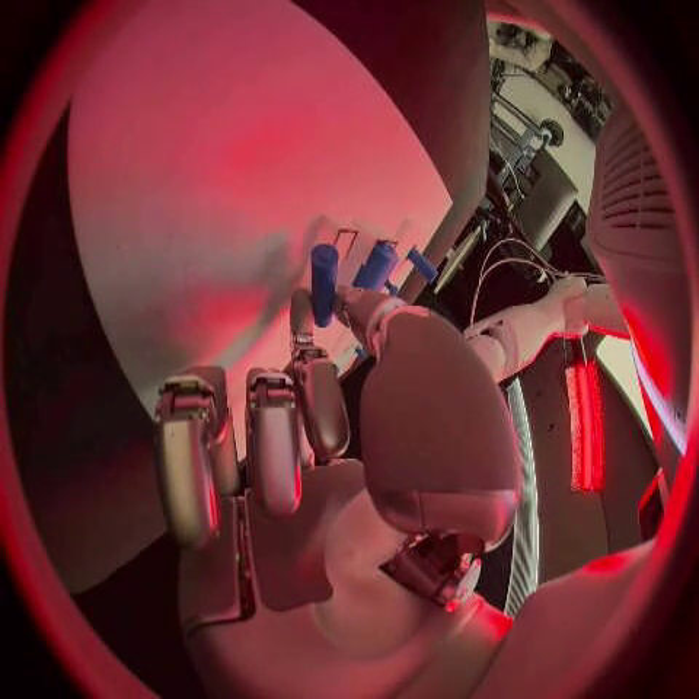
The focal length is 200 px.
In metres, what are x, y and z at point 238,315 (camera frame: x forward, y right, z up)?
(0.099, -0.059, 0.015)

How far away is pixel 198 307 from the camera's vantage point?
0.248ft

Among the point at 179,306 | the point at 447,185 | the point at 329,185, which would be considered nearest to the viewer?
the point at 179,306

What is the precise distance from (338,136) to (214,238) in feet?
0.213

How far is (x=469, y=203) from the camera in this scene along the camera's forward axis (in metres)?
0.360

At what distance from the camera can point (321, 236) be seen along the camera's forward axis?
0.353ft

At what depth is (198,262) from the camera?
0.207 ft

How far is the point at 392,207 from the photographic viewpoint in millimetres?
142

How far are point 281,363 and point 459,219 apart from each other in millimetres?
474

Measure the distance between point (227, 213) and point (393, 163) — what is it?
4.21 inches

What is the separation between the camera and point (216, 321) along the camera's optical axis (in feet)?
0.290

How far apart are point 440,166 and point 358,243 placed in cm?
12.9

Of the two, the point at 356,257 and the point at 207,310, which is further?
the point at 356,257

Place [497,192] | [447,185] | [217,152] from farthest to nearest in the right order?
[497,192], [447,185], [217,152]

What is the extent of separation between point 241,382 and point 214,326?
6.2 centimetres

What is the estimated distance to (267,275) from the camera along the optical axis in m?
0.098

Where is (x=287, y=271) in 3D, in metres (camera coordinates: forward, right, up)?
(0.108, -0.033, 0.036)

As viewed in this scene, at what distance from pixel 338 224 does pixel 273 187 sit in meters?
0.052

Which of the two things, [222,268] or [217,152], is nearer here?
[217,152]

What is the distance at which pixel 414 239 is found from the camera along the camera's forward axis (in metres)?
0.225

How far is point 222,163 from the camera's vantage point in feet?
0.155

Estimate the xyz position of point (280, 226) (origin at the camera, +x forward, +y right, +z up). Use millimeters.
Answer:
(83, -30, 47)

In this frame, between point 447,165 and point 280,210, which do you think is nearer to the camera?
point 280,210
